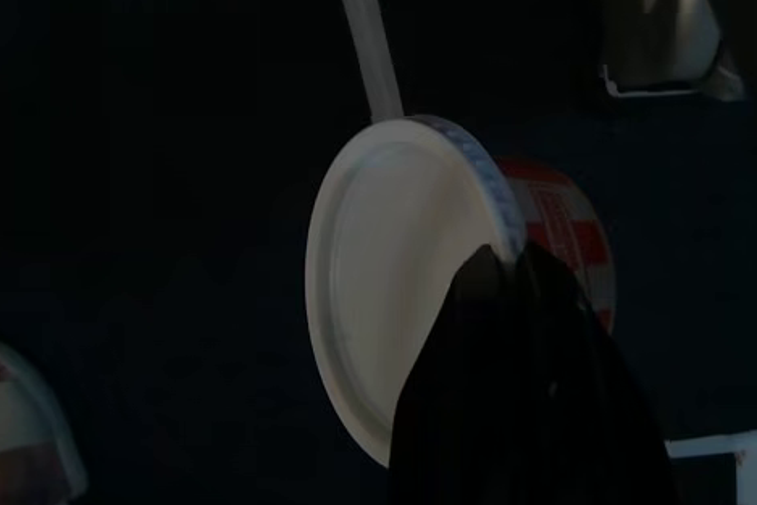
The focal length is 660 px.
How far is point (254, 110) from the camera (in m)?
0.512
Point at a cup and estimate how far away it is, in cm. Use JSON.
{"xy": [397, 276], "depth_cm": 15.5}
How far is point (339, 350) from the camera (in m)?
0.168
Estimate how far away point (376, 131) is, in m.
0.140
